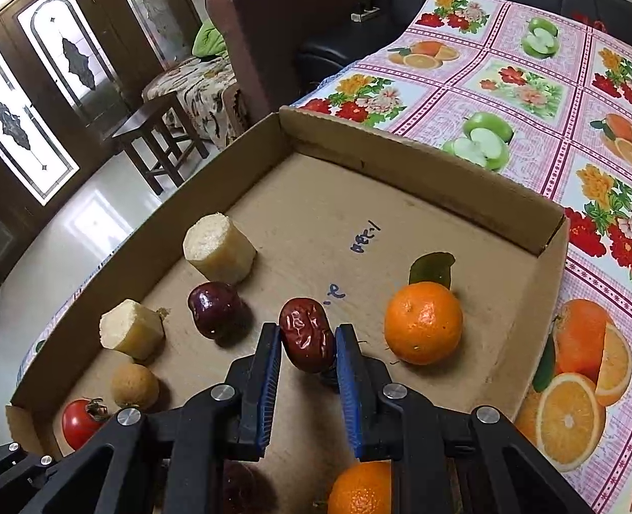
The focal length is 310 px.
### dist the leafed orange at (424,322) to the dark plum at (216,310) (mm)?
94mm

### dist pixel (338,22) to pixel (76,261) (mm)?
2070mm

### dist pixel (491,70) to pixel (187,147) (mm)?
1724mm

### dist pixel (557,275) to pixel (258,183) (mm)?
197mm

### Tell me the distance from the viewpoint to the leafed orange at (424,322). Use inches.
4.4in

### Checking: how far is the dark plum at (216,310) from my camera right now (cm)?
14.3cm

